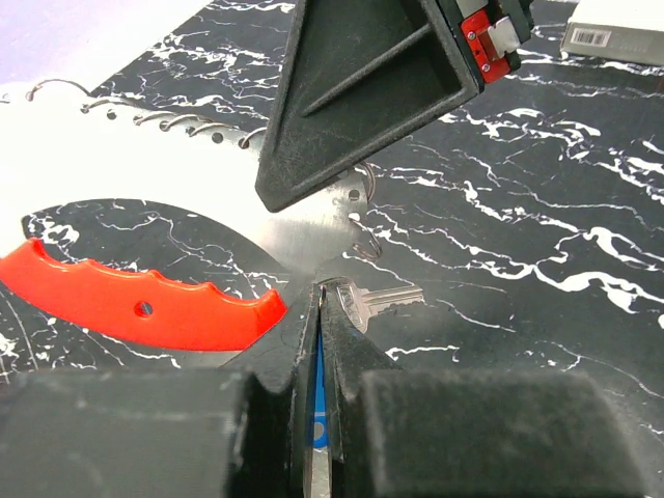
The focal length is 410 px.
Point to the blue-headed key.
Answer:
(319, 399)

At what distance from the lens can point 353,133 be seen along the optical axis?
138 mm

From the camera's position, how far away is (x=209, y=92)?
488 mm

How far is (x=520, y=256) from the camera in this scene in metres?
0.297

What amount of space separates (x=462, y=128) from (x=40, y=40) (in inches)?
20.05

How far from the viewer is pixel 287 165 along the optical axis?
14.4cm

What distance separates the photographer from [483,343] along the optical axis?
265 mm

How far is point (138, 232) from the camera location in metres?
0.372

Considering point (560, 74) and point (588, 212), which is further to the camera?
point (560, 74)

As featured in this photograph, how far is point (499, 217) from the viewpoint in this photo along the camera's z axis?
1.047 feet

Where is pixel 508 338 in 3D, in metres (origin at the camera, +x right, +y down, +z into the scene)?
(0.120, 0.057, 0.264)

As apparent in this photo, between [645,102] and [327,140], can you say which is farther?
[645,102]

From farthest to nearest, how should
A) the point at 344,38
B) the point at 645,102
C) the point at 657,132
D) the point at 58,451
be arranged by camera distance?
1. the point at 645,102
2. the point at 657,132
3. the point at 344,38
4. the point at 58,451

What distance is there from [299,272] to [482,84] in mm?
89

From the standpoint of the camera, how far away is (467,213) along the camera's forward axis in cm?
32.6

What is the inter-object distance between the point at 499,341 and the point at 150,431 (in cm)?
27.0

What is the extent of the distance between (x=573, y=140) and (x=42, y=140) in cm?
38.6

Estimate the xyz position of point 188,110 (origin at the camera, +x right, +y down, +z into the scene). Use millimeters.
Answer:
(-159, -165, 473)
